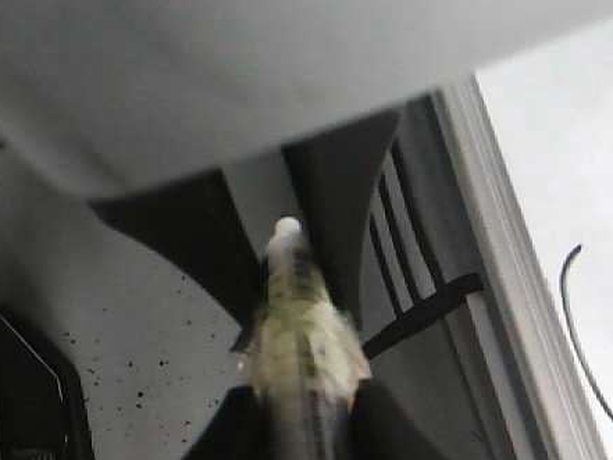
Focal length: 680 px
whether the point at <544, 72> is farther from the viewer than the point at <324, 193>
Return a boolean.
=> true
In this picture, how far from the camera is the point at <441, 439>?
=> The point at <441, 439> is at a depth of 9.1 cm.
Order the point at <417, 43> and the point at <81, 314> by distance to the camera: which is closest?
=> Of the point at <417, 43> and the point at <81, 314>, nearest the camera position is the point at <417, 43>.
How far does the camera sit from the point at <509, 79>?
=> The distance between the camera and the point at <509, 79> comes out to 31.6 cm.
What depth would a depth sensor at the camera report for the point at <77, 327>?
=> Measured from the camera, the point at <77, 327> is 105.3 cm away.
